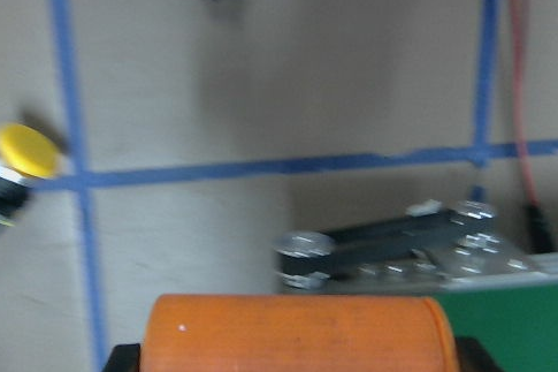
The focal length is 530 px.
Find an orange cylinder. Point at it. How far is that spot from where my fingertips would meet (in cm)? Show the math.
Where the fingertips would meet: pixel (290, 356), depth ≈ 16.0 cm
Orange cylinder: pixel (235, 366), depth ≈ 12.9 cm
Ahead = object depth − fingertip depth = 12.9 − 16.0 = -3.1 cm
Right of the fingertips ≈ -1.6 cm
Down from the fingertips ≈ -0.8 cm
Total distance = √(ahead² + right² + down²) = √((-3.1)² + (-1.6)² + (-0.8)²) = 3.6 cm
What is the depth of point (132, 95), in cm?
30.9
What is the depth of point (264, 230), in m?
0.33
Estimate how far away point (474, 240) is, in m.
0.34
